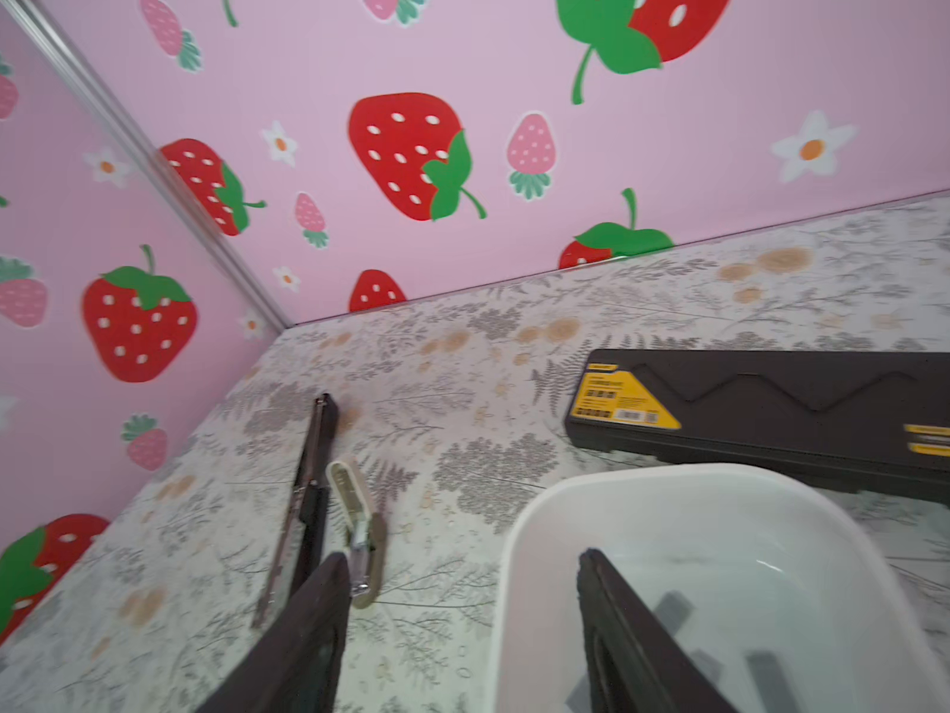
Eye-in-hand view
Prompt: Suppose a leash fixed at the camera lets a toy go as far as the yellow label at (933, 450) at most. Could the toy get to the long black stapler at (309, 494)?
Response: No

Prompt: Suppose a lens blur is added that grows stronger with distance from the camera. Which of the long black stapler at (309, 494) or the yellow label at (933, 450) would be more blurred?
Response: The long black stapler

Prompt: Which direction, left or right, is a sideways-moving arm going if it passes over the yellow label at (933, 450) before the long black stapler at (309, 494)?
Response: Left

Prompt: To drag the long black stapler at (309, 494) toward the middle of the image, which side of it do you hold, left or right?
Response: Right

